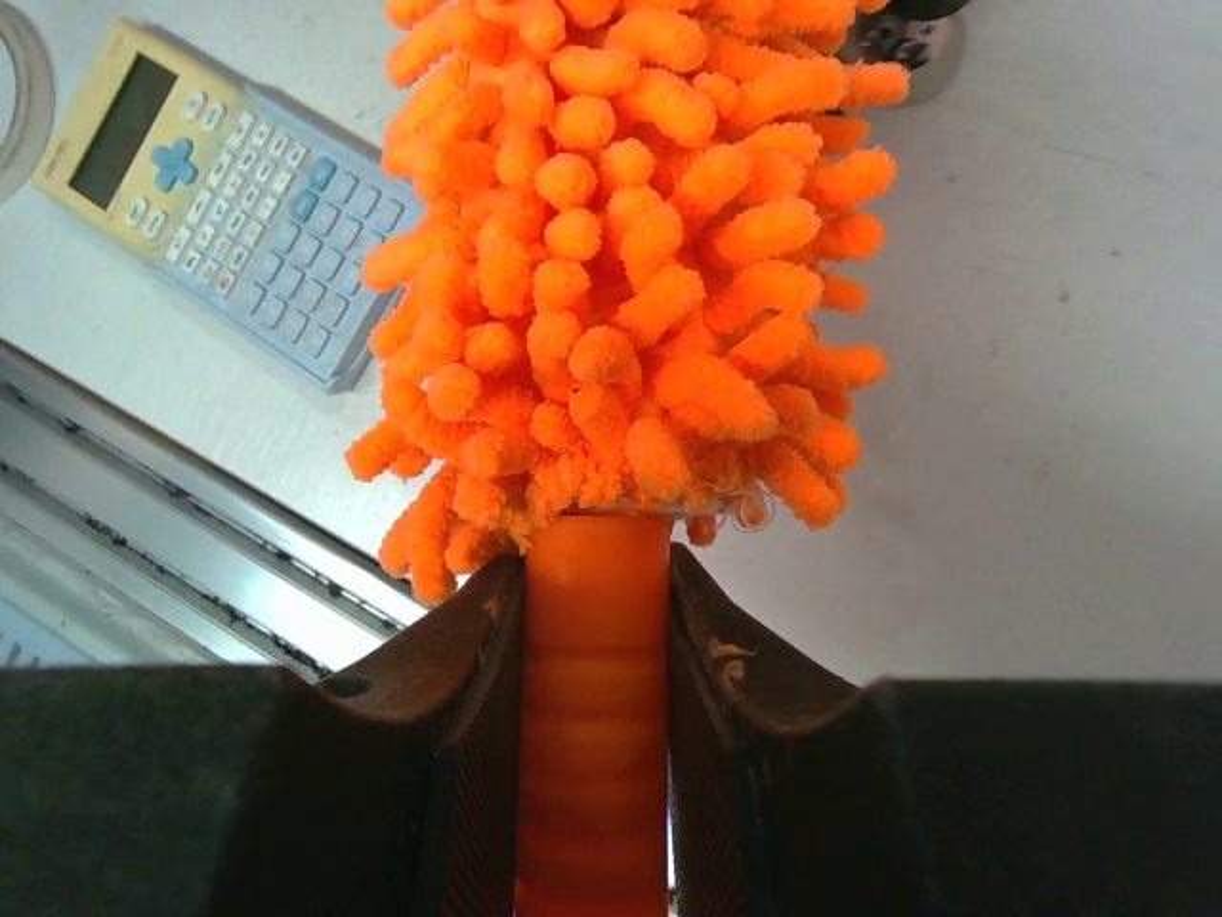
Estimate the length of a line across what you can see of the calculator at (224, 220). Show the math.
Physical size ≈ 8.2 cm
Edges: (185, 289), (293, 102)
Size in pixels = √((293 - 185)² + (289 - 102)²) = 216 px
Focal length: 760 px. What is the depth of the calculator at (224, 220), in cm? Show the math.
Distance from the camera = focal length · physical size / size in pixels = 760 · 8.2 / 216 = 28.9 cm
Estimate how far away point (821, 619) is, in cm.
24.8
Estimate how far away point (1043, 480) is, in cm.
23.6
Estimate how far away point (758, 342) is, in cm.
11.3
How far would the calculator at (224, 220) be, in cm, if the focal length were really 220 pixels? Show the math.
Distance from the camera = focal length · physical size / size in pixels = 220 · 8.2 / 216 = 8.4 cm
